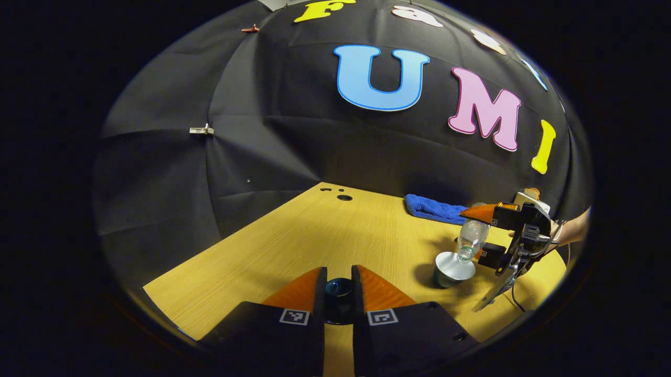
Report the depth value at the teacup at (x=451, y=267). About 0.195 meters.
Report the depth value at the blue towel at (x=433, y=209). About 0.503 meters.
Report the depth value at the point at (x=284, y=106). About 0.569 meters.
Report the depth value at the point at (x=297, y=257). About 0.261 meters.
